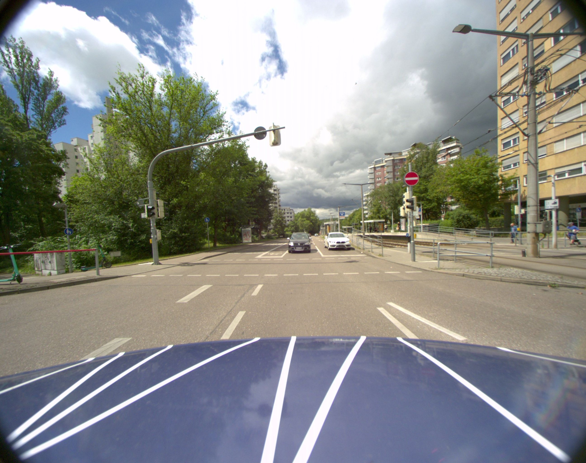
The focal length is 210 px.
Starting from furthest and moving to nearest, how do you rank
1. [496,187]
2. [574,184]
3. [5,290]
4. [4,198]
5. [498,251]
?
[496,187] → [574,184] → [4,198] → [498,251] → [5,290]

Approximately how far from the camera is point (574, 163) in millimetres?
20040

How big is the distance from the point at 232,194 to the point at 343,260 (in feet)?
48.6

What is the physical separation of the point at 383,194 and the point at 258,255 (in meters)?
62.1

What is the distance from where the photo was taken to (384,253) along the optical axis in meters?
13.6

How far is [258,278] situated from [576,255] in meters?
15.1

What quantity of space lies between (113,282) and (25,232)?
105 ft

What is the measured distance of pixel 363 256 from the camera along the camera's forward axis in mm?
12825

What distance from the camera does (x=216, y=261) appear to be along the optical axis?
479 inches

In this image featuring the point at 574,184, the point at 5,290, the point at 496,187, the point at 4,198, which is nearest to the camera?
the point at 5,290

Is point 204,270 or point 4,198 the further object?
point 4,198

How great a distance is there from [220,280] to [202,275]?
55.3 inches

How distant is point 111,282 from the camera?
719 cm

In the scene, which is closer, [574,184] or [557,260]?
[557,260]

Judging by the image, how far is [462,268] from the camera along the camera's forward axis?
8.15 m

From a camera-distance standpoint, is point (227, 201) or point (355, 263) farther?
point (227, 201)

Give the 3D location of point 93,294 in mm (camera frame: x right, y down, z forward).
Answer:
(-5663, 1712, 5795)

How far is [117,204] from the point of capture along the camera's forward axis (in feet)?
48.1

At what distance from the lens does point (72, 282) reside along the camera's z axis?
6948mm

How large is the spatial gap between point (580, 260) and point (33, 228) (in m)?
41.9

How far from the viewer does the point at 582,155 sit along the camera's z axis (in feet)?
63.5

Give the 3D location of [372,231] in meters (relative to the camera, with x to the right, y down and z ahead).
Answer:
(18.21, -0.47, 47.75)

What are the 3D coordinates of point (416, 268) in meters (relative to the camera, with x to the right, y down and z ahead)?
(4.84, 1.36, 8.13)
